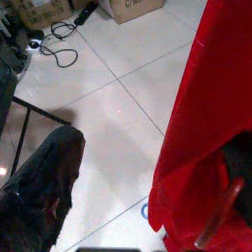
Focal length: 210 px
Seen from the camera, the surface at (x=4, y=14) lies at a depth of 121 cm.
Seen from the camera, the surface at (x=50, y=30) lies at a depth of 130 cm.
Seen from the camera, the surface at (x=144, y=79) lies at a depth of 100 cm.
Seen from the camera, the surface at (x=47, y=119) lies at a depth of 97 cm.
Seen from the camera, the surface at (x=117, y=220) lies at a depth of 72 cm.
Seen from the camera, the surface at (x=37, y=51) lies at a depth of 119 cm.
